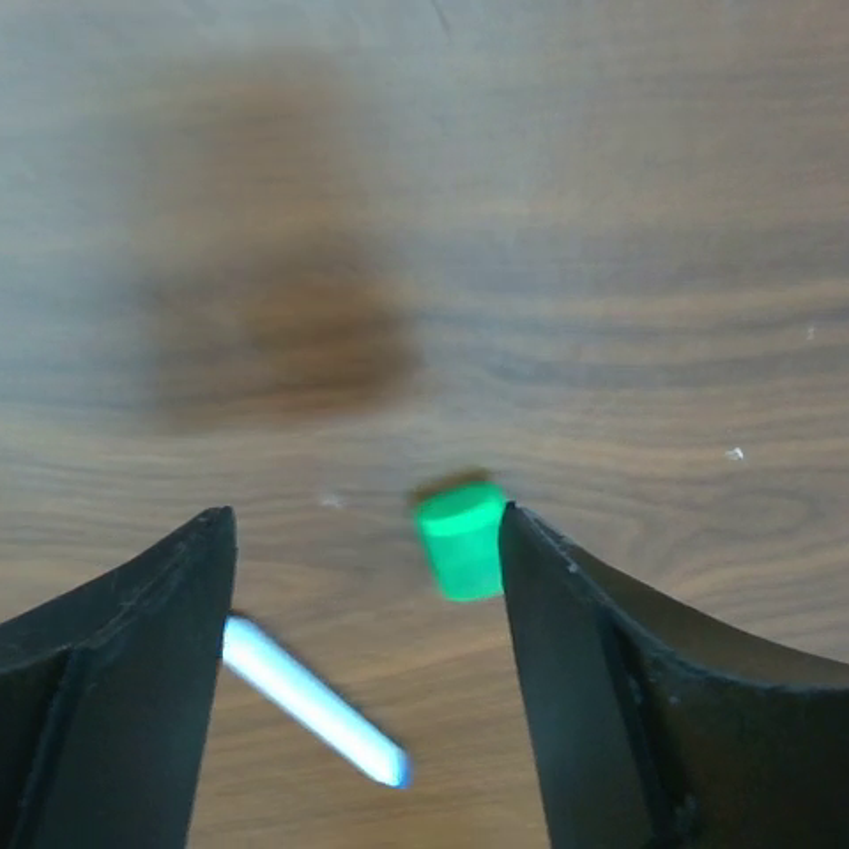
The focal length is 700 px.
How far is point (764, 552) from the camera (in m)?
0.24
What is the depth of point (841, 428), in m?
0.22
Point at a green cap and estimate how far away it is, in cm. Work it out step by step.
Pixel: (458, 538)
Edge pixels: (457, 489), (476, 601)
Apparent size = sqrt((476 - 457)**2 + (601 - 489)**2) = 114 px
True size ~ 3.4 cm
Distance = focal length * true size / apparent size = 700 * 3.4 / 114 = 20.9 cm
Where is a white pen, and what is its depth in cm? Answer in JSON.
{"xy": [315, 701], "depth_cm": 23.2}
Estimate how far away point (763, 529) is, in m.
0.24
